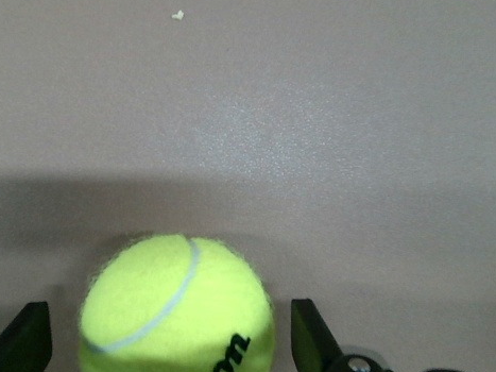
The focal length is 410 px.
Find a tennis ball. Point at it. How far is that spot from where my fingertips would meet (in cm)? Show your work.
Where the fingertips would meet: at (171, 314), depth ≈ 16.4 cm
Tennis ball: at (176, 326), depth ≈ 12.3 cm
Forward = object depth − fingertip depth = 12.3 − 16.4 = -4.1 cm
Right of the fingertips ≈ 0.4 cm
Down from the fingertips ≈ -1.1 cm
Total distance = √(forward² + right² + down²) = √((-4.1)² + 0.4² + (-1.1)²) = 4.3 cm
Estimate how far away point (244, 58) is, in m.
0.179
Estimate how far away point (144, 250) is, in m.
0.144
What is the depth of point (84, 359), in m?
0.134
